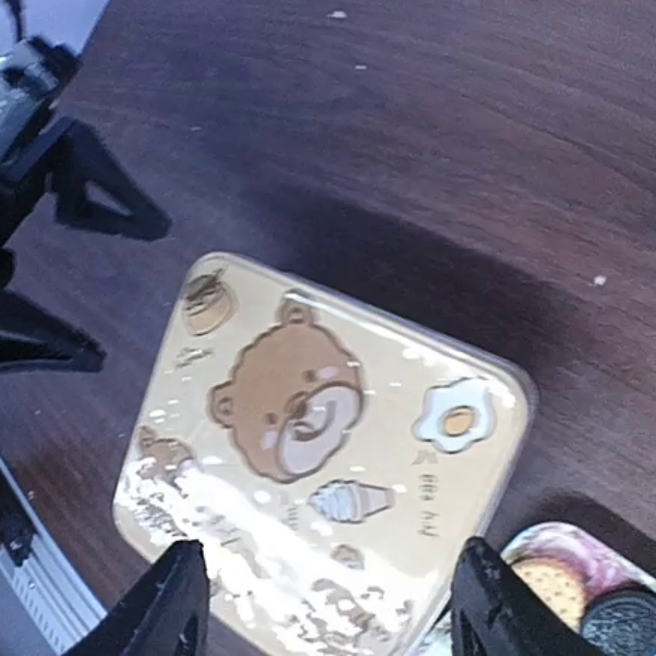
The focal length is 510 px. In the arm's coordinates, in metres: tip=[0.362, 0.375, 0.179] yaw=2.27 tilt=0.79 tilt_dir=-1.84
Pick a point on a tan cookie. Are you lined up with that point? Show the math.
Tan cookie: at (553, 580)
Going straight down, the gripper lands at: (464, 480)
Gap right in the picture ≈ 0.034 m
Gap up in the picture ≈ -0.060 m
Picture right, in the arm's axes = (cos(yaw), sin(yaw)) = (cos(2.27), sin(2.27)) = (-0.644, 0.765)
Picture up, in the arm's axes = (-sin(yaw), cos(yaw)) = (-0.765, -0.644)
Move = gap right × picture right + gap up × picture up = 0.034 × (-0.644, 0.765) + (-0.060) × (-0.765, -0.644) = (0.024, 0.065) m
Goal = tip + move = (0.362, 0.375) + (0.024, 0.065) = (0.386, 0.440) m
Distance to move = √(0.024² + 0.065²) = 0.069 m
Lined up (within 0.02 m)? 0.069 ≥ 0.02, so no
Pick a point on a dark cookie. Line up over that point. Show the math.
Dark cookie: at (626, 622)
Going straight down, the gripper lands at: (464, 480)
Gap right in the picture ≈ 0.072 m
Gap up in the picture ≈ -0.083 m
Picture right, in the arm's axes = (cos(yaw), sin(yaw)) = (cos(2.27), sin(2.27)) = (-0.644, 0.765)
Picture up, in the arm's axes = (-sin(yaw), cos(yaw)) = (-0.765, -0.644)
Move = gap right × picture right + gap up × picture up = 0.072 × (-0.644, 0.765) + (-0.083) × (-0.765, -0.644) = (0.017, 0.109) m
Goal = tip + move = (0.362, 0.375) + (0.017, 0.109) = (0.379, 0.484) m
Distance to move = √(0.017² + 0.109²) = 0.110 m
Lined up to begin with (within 0.02 m)? 0.110 ≥ 0.02, so no
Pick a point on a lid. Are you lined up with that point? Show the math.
Lid: at (322, 439)
Going straight down, the gripper lands at: (464, 480)
Gap right in the picture ≈ -0.063 m
Gap up in the picture ≈ 0.017 m
Picture right, in the arm's axes = (cos(yaw), sin(yaw)) = (cos(2.27), sin(2.27)) = (-0.644, 0.765)
Picture up, in the arm's axes = (-sin(yaw), cos(yaw)) = (-0.765, -0.644)
Move = gap right × picture right + gap up × picture up = -0.063 × (-0.644, 0.765) + 0.017 × (-0.765, -0.644) = (0.028, -0.059) m
Goal = tip + move = (0.362, 0.375) + (0.028, -0.059) = (0.390, 0.316) m
Distance to move = √(0.028² + (-0.059)²) = 0.065 m
Lined up (within 0.02 m)? 0.065 ≥ 0.02, so no
